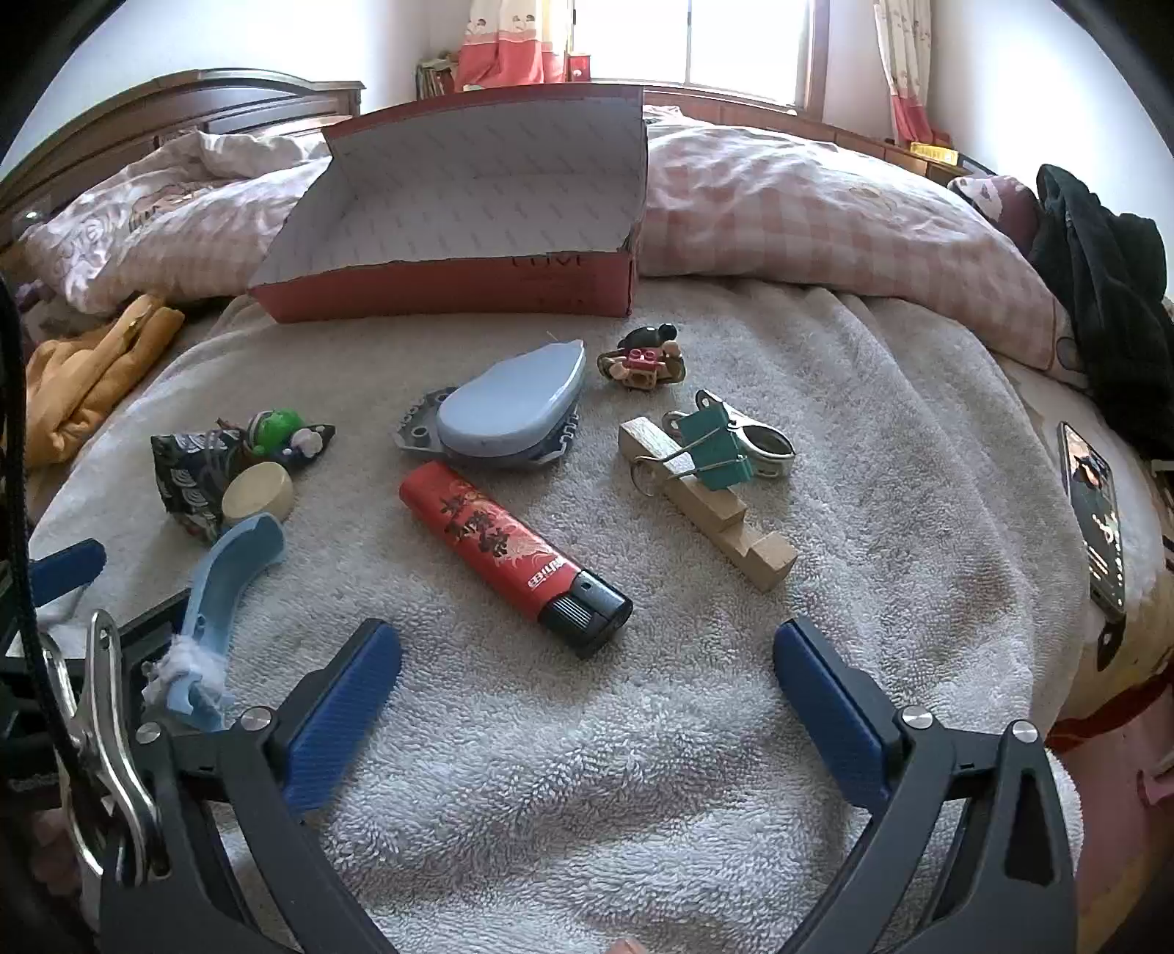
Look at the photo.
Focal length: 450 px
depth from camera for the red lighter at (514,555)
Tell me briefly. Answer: Close to 11.8 cm.
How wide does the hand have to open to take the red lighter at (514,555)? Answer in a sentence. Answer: That'd be about 1.9 cm.
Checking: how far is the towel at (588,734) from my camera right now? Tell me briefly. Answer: 9.3 cm.
